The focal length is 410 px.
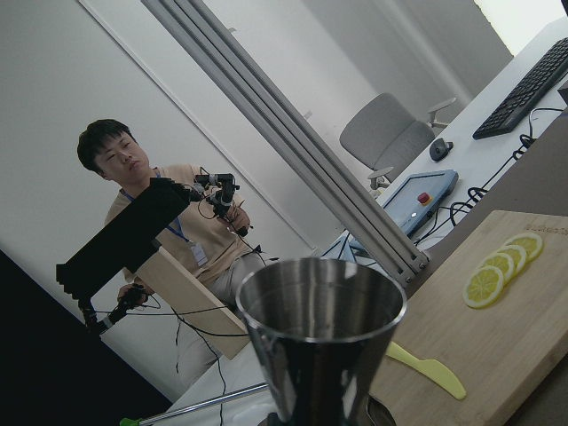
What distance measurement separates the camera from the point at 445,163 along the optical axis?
1.237 metres

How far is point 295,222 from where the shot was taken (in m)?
2.700

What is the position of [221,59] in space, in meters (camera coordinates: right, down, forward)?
(-0.089, -0.221, 0.586)

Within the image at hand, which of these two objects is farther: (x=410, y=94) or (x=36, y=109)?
(x=410, y=94)

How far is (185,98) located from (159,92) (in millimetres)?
155

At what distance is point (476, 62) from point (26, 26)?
253.1cm

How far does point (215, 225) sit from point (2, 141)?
1386 millimetres

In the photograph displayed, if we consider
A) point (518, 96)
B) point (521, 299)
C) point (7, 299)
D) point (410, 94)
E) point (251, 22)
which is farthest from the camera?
point (410, 94)

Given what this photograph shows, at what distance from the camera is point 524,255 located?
0.501 m

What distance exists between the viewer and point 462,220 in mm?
703

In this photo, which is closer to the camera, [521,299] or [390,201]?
[521,299]

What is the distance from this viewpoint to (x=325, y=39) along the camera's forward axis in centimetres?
270.7

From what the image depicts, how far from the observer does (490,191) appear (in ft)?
2.354

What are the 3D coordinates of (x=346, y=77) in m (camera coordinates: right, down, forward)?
(0.413, -0.918, 2.750)

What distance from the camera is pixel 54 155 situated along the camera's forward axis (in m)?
2.295

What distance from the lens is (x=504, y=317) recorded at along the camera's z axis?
1.510 ft

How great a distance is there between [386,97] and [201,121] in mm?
1095

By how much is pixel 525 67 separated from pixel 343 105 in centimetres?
146.2

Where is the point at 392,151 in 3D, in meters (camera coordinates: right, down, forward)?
(0.600, -0.356, 2.291)

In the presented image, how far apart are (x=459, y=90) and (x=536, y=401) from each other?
2.485 metres

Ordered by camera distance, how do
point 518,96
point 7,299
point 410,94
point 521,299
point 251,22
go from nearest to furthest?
point 521,299 < point 518,96 < point 7,299 < point 251,22 < point 410,94

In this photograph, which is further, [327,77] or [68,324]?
[327,77]

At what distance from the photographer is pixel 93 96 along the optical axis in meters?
2.332
